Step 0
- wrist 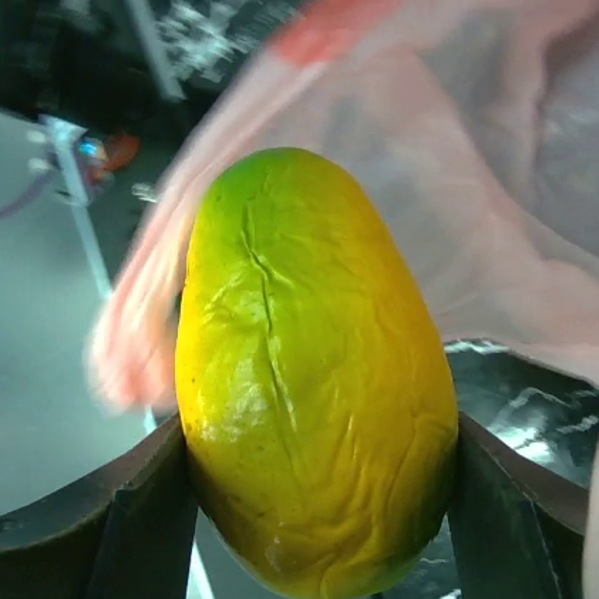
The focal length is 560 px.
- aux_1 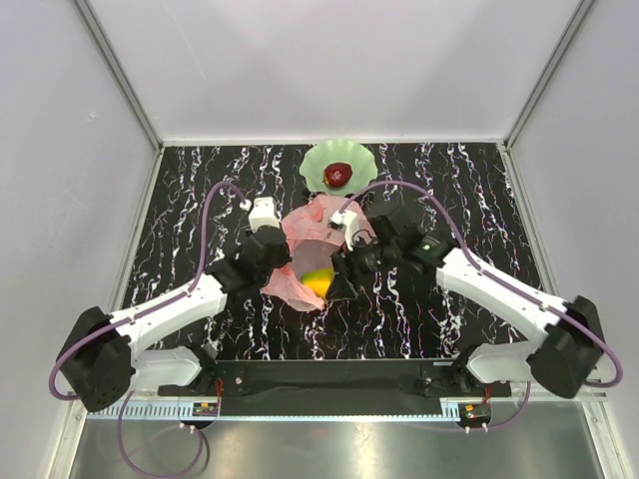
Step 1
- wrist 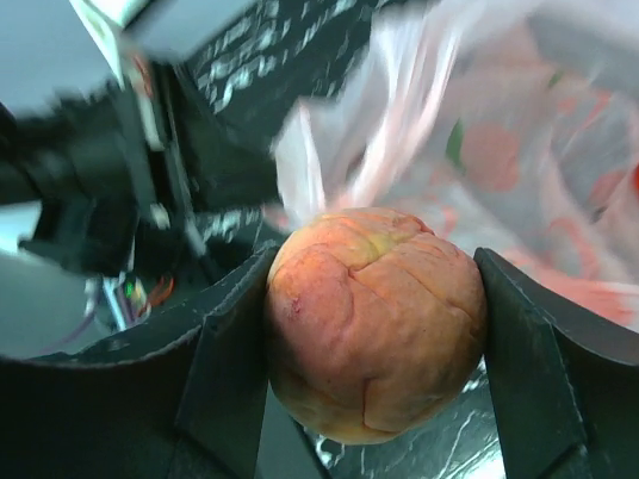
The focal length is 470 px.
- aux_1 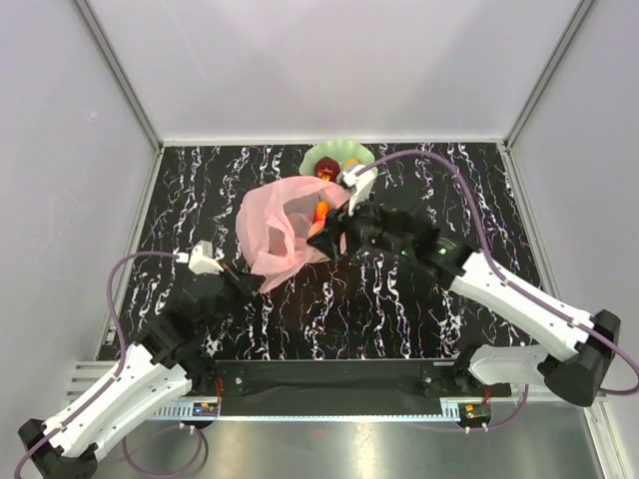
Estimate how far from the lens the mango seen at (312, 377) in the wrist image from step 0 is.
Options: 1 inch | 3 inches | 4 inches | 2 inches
4 inches
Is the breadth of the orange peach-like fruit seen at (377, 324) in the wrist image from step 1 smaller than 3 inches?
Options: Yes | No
Yes
